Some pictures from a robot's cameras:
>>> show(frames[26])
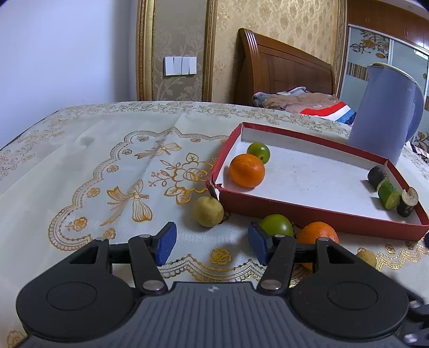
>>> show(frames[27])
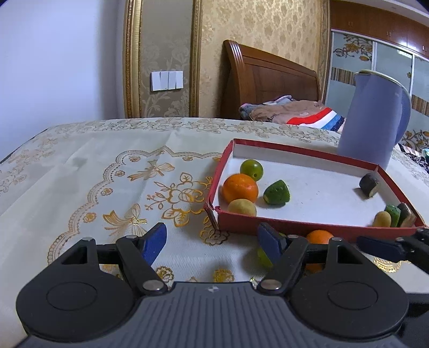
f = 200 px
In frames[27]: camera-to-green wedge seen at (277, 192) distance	24 cm
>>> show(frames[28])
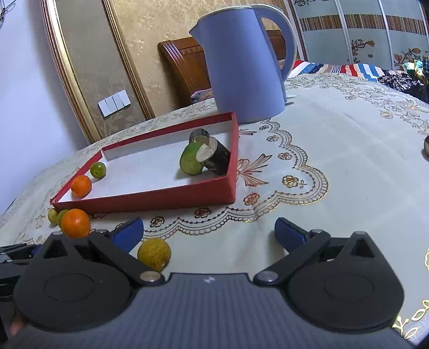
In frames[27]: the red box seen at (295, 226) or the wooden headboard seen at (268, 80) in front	The red box
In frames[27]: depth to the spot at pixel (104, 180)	27 cm
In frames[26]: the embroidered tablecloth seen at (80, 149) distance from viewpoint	30 cm
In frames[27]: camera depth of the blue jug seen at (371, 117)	32 cm
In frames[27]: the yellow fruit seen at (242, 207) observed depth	20 cm
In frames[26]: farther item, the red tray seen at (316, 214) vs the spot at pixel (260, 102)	The spot at pixel (260, 102)
